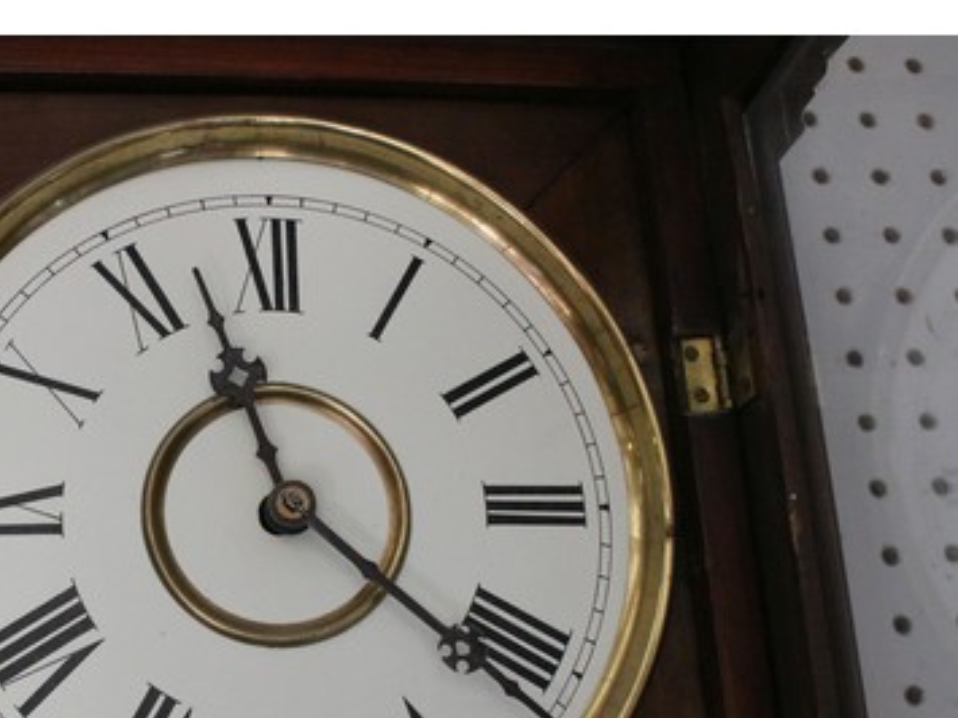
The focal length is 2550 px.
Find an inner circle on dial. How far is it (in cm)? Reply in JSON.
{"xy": [236, 535], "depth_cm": 62.7}
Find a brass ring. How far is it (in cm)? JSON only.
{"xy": [238, 619], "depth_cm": 62.1}
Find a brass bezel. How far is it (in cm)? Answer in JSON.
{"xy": [514, 255], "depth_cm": 66.0}
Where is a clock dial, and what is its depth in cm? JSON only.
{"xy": [265, 525], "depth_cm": 62.8}
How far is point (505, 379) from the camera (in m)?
0.649
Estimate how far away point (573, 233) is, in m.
0.666
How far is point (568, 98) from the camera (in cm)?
67.8
